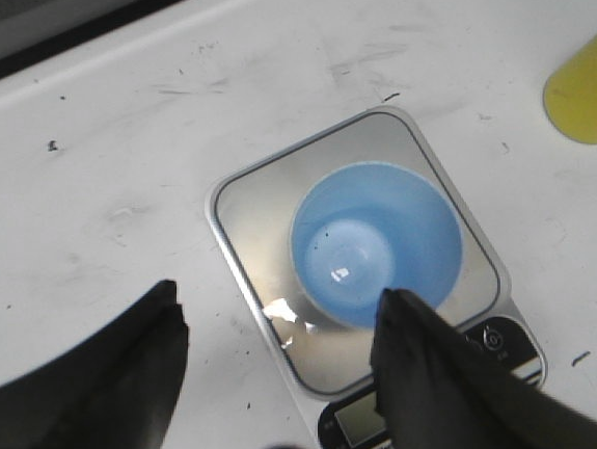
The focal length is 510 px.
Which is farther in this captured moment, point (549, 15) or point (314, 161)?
point (549, 15)

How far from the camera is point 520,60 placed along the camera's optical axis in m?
0.38

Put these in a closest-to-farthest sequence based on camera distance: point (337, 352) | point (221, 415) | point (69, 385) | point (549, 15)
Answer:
1. point (69, 385)
2. point (337, 352)
3. point (221, 415)
4. point (549, 15)

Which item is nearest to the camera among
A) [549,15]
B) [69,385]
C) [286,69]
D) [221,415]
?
[69,385]

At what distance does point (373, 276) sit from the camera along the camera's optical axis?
29.2cm

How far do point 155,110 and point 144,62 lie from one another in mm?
38

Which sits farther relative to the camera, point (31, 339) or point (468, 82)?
point (468, 82)

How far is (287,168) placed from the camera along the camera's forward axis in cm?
30.7

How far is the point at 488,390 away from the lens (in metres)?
0.08

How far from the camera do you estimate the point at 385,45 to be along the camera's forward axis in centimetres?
37.4

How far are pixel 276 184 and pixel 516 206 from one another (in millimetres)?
171

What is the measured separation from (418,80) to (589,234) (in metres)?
0.16

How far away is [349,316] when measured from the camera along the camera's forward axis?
27.5 centimetres

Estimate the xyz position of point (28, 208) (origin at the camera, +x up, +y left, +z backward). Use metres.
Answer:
(0.011, 0.177, -0.334)

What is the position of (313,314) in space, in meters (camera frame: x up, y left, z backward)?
(-0.051, -0.008, -0.292)

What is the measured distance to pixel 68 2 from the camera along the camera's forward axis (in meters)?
0.32

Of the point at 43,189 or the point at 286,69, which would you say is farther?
the point at 286,69

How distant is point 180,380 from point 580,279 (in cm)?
31.6

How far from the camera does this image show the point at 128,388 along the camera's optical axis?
0.08m

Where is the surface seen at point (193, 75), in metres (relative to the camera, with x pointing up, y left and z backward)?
(0.107, 0.075, -0.360)

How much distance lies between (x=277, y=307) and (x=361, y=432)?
3.38 inches

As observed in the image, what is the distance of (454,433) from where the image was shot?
81 mm

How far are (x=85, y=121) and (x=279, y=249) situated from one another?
16.9 cm
